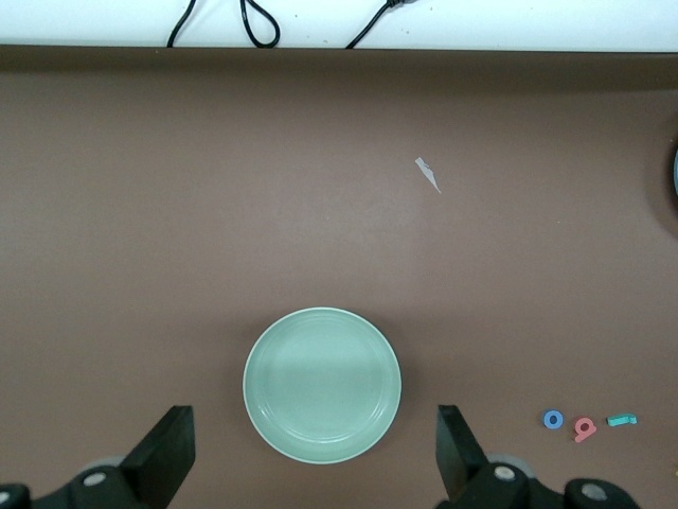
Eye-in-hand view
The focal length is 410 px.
Let me know the depth of the spot at pixel (655, 441). Measure in m. 0.540 m
the camera and the spot at pixel (175, 341) less than 0.2 m apart? Reply YES or NO. NO
How far is the spot at pixel (529, 213) from me, looking through this camera, in m? 0.544 m
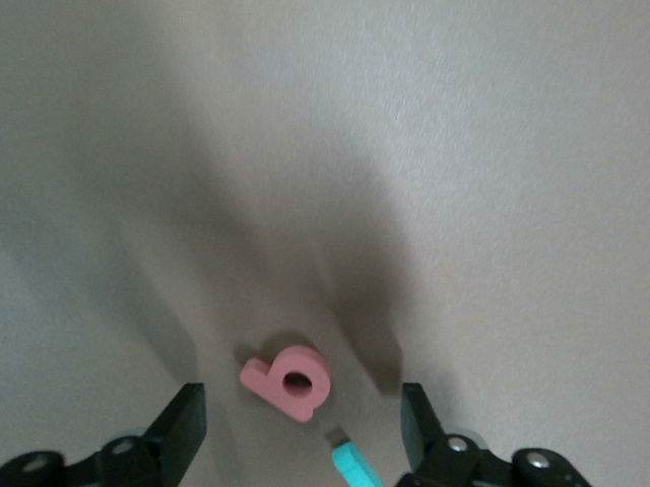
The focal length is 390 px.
Let me know the depth of the spot at pixel (540, 23). Measure in m. 0.134 m
the camera and the spot at pixel (563, 92) less than 0.08 m apart? Reply YES or NO. NO
How far is the spot at pixel (300, 203) from me, looking through this camera, in m? 0.146 m
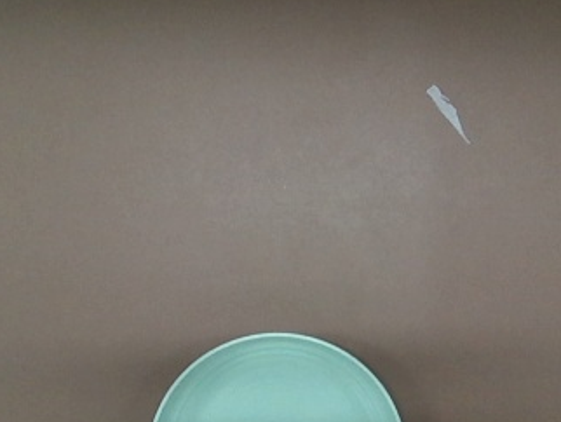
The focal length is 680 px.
Let me know the depth of the spot at pixel (211, 178). Measure in m. 0.551 m
the camera and the spot at pixel (70, 129) less than 1 m apart? Reply YES or NO. YES
How far is the spot at pixel (216, 389) from me, looking through this camera, in m? 0.533 m
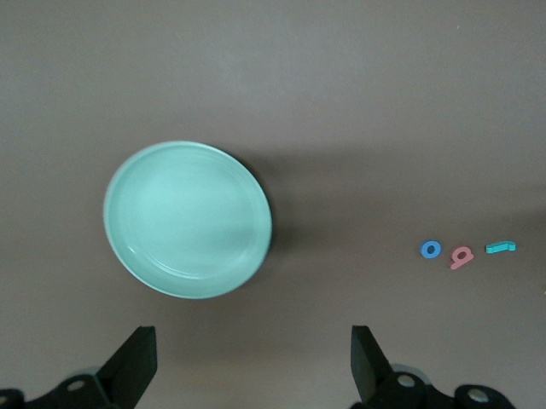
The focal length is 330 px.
Let me know the depth of the spot at pixel (252, 252). Measure in m. 0.417 m
the camera and the spot at pixel (515, 281) less than 0.8 m apart? Reply YES or NO. YES
How far is the spot at pixel (165, 164) from me, looking through this camera, in m? 0.396 m
